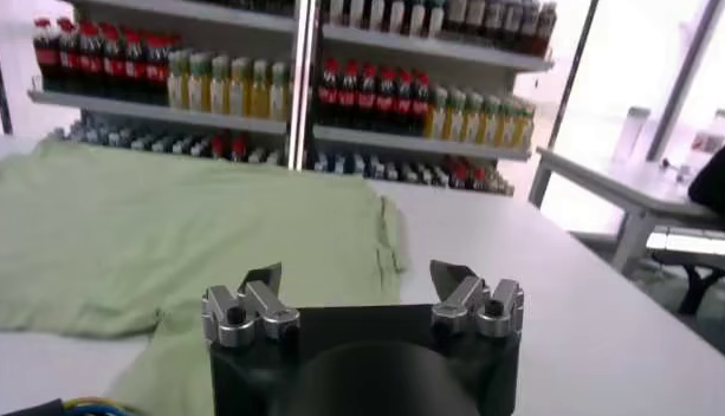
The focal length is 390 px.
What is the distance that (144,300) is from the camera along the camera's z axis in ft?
1.10

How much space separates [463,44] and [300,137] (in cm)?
67.8

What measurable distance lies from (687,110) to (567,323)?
2.30 meters

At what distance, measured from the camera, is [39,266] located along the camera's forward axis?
0.35m

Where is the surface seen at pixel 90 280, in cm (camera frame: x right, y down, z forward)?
(-24.4, 6.5, 34.6)

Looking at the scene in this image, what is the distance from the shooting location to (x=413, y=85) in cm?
144.2

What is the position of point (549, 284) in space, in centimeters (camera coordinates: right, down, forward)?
(22.4, 9.1, 46.0)

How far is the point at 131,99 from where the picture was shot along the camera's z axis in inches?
53.20

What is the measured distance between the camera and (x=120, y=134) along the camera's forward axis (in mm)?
1444

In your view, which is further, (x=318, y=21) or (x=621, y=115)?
(x=621, y=115)

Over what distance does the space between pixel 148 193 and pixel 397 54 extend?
4.439ft

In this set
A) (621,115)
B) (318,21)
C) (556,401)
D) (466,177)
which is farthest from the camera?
(621,115)

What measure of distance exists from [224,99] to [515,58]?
1065 millimetres

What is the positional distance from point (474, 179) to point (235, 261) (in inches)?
51.41

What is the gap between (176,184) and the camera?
1.812 feet

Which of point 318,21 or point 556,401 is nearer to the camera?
point 556,401

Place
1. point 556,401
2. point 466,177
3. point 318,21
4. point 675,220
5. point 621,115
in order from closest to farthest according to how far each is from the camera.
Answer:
1. point 556,401
2. point 675,220
3. point 318,21
4. point 466,177
5. point 621,115

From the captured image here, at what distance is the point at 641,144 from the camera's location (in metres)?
2.06

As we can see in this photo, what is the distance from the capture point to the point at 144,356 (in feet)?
0.92

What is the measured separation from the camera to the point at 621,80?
76.77 inches

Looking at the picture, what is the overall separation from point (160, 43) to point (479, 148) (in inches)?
47.88

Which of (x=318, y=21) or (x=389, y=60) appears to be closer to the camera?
(x=318, y=21)

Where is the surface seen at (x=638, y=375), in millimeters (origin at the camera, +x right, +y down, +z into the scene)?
(243, 148, 336)
